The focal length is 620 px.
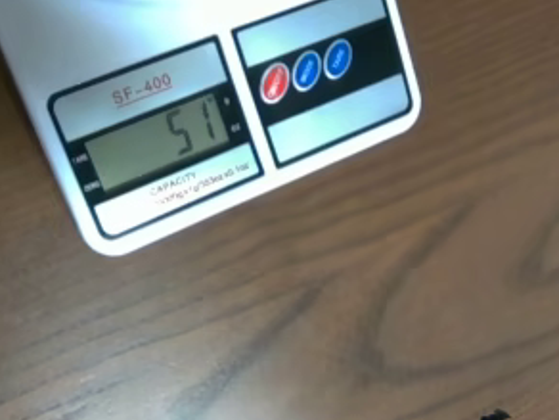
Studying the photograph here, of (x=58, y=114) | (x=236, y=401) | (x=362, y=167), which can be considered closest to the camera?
(x=58, y=114)

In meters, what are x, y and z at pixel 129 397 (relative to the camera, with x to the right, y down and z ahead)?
(-0.059, 0.074, 0.236)

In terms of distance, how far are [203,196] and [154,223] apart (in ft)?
0.071

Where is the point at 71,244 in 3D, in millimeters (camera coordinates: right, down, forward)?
(-79, 13, 230)

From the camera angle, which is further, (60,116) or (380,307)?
(380,307)

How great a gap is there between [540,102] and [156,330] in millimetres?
212

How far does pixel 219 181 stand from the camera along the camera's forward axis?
0.237 meters

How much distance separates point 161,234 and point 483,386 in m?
0.171

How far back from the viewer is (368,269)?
0.278 meters

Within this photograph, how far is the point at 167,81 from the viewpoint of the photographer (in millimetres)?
226

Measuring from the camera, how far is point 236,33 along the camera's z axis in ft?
0.771

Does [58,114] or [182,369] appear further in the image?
[182,369]

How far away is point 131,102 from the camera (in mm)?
220

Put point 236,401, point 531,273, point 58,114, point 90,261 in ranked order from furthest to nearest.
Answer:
point 531,273 → point 236,401 → point 90,261 → point 58,114

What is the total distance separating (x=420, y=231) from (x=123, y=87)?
5.77 inches

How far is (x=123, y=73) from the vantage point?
219mm

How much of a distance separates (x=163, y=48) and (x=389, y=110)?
97 mm

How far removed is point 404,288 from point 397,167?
0.176ft

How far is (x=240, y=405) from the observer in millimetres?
254

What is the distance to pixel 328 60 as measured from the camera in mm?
251

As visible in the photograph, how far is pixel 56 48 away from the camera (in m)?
0.209

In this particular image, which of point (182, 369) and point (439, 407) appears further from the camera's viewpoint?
point (439, 407)

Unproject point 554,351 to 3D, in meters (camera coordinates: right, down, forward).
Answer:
(0.133, 0.070, 0.315)
